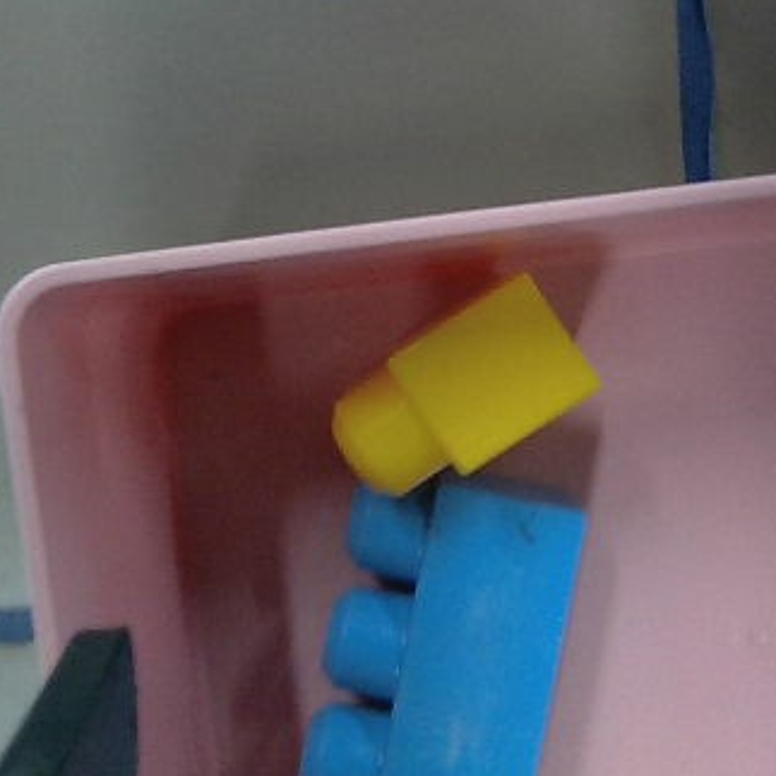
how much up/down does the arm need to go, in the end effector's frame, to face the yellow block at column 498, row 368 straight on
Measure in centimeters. 2.0 up
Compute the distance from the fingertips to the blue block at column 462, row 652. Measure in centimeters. 12.3
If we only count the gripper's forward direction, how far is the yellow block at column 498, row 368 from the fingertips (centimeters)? 9.1
